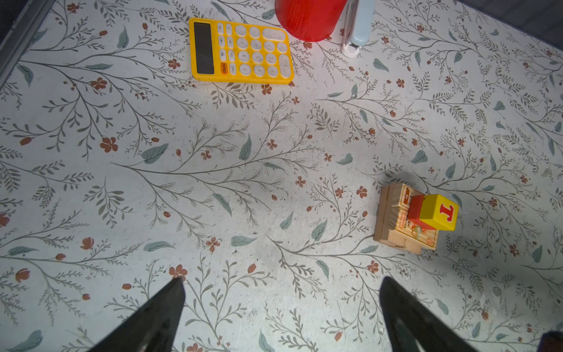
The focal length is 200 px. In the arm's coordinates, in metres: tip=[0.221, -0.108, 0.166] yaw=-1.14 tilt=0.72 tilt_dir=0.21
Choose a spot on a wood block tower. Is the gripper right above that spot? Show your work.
Wood block tower: pixel (411, 219)
Where the gripper would land: (254, 252)
Offset right in the image ~ 0.184 m
Offset up in the image ~ 0.034 m
Image right, in the arm's axes = (cos(yaw), sin(yaw)) = (cos(-1.14), sin(-1.14)) = (0.418, -0.909)
Image up, in the arm's axes = (-sin(yaw), cos(yaw)) = (0.909, 0.418)
Move = offset right * image right + offset up * image up = 0.184 * (0.418, -0.909) + 0.034 * (0.909, 0.418) = (0.108, -0.153) m
New position = tip + move = (0.221, -0.108) + (0.108, -0.153) = (0.329, -0.261) m
Length of the move = sqrt(0.108**2 + (-0.153)**2) = 0.187 m
Lined up (within 0.02 m)? 0.187 >= 0.02, so no
